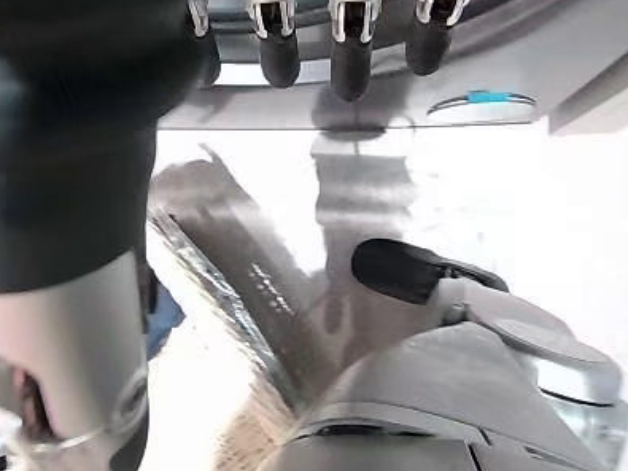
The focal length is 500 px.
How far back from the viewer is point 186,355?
39.1 cm

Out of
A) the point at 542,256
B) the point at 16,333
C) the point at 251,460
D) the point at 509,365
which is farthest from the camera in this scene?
the point at 542,256

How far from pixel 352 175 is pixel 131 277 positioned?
0.579m

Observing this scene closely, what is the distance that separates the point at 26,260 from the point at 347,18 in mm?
123

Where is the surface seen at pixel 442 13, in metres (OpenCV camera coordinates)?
(0.037, -0.065, 0.145)

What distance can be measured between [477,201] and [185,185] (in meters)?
0.386

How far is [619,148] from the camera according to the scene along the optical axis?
0.578m

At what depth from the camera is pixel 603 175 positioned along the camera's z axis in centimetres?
58.2

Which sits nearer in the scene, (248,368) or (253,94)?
(248,368)

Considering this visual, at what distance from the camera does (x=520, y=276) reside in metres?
0.600

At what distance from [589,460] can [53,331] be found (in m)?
0.182

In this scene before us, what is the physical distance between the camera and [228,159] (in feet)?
2.213

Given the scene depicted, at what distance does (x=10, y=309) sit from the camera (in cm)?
6.4

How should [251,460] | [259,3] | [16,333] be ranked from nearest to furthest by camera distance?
1. [16,333]
2. [259,3]
3. [251,460]

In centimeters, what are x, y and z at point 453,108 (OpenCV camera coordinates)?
(14.7, -13.4, 53.0)

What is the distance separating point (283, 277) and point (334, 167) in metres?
0.159

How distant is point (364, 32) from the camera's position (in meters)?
0.158

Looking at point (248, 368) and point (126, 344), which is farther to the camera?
point (248, 368)

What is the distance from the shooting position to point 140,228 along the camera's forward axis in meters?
0.072

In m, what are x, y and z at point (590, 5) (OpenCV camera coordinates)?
(0.170, -0.142, 0.312)

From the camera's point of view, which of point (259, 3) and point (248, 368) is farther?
point (248, 368)

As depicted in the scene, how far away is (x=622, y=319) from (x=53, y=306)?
64.6cm

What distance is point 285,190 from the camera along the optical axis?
65.9cm
